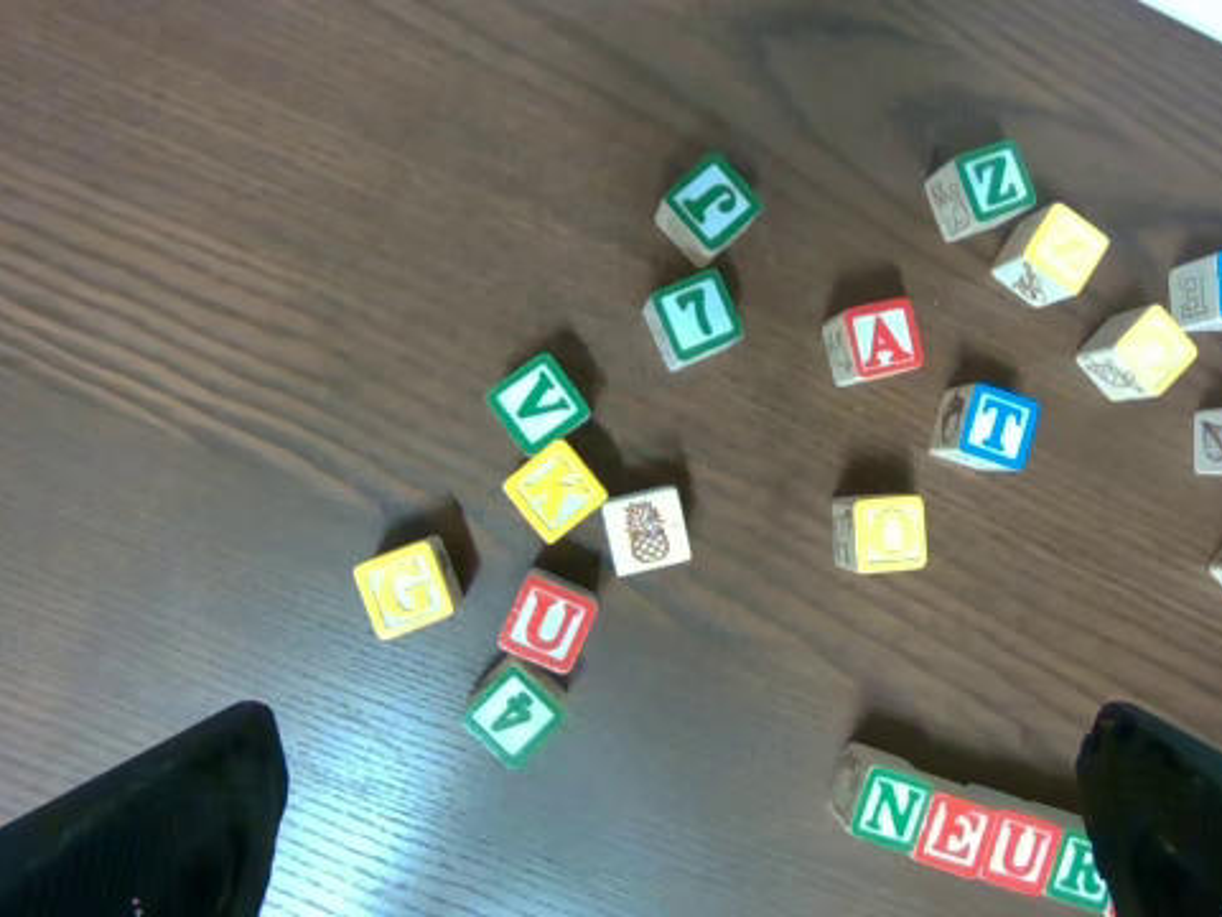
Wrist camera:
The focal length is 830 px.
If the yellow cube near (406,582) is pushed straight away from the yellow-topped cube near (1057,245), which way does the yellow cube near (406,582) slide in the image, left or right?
left
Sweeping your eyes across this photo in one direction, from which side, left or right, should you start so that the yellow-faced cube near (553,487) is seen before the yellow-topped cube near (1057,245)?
left
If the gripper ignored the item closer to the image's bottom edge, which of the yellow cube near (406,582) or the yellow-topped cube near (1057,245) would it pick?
the yellow-topped cube
